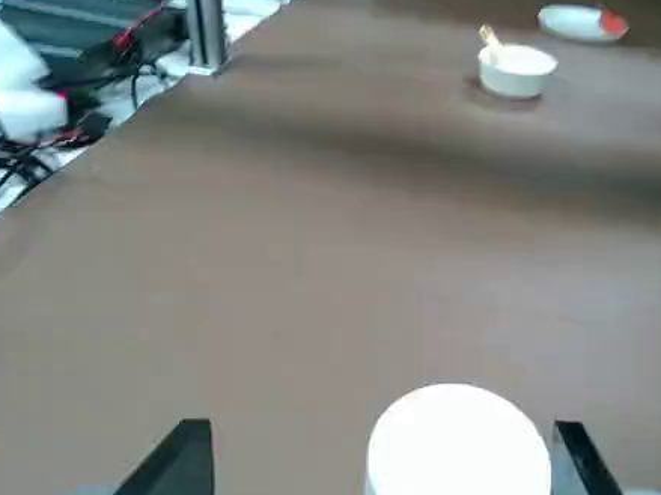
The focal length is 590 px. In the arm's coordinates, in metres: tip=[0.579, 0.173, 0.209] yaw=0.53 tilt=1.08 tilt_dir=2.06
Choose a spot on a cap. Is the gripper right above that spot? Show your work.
Cap: at (458, 473)
Spot straight below the gripper: (382, 489)
Offset right in the image ~ 0.023 m
Offset up in the image ~ 0.007 m
Image right, in the arm's axes = (cos(yaw), sin(yaw)) = (cos(0.53), sin(0.53)) = (0.863, 0.506)
Image up, in the arm's axes = (-sin(yaw), cos(yaw)) = (-0.506, 0.863)
Move = offset right * image right + offset up * image up = 0.023 * (0.863, 0.506) + 0.007 * (-0.506, 0.863) = (0.016, 0.018) m
Goal = tip + move = (0.579, 0.173) + (0.016, 0.018) = (0.595, 0.191) m
Distance to move = sqrt(0.016**2 + 0.018**2) = 0.024 m
Lined up (within 0.02 m)? 0.024 >= 0.02, so no
